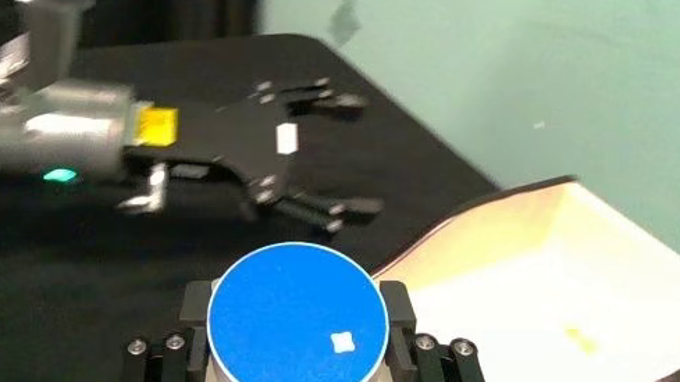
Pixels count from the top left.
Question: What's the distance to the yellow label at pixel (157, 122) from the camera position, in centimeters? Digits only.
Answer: 31.6

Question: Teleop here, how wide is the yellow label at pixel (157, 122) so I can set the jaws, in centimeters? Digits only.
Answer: 2.1

